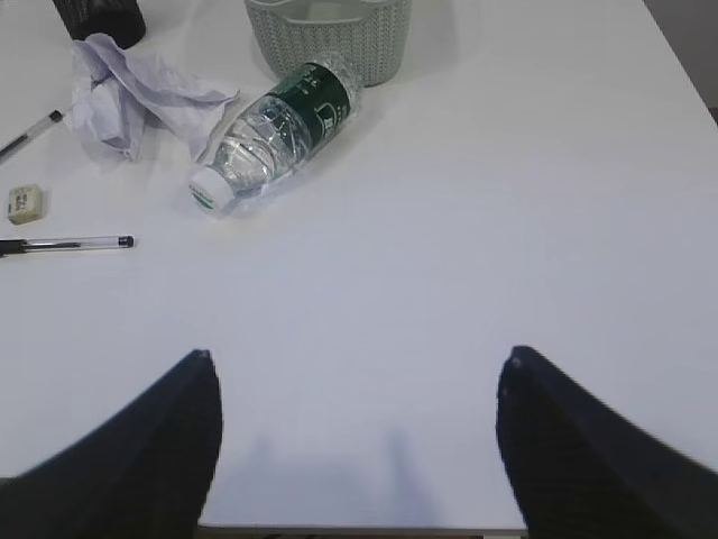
Input: Which is nearer the left edge of the frame, the eraser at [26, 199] or the bottle at [293, 120]?
Output: the eraser
Input: After a pan to centre the eraser that goes twice as far as needed, on which side of centre does the eraser end up, left or right?
Output: right
